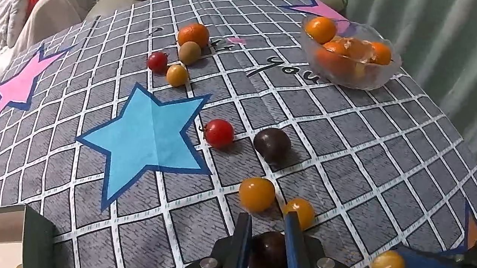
Operator: In the wrist camera's frame, what's the left/right, up/down and forward/back translation from the red tomato located at (219, 132) to the dark round fruit located at (271, 141)?
Robot: Right: 3.8 cm, down: 0.7 cm, back: 0.4 cm
Operator: Is the red tomato located at (219, 132) wider than 1 cm in width?
Robot: Yes
Operator: Is the measured width of the dark round fruit located at (271, 141) above 1.1 cm?
Robot: Yes
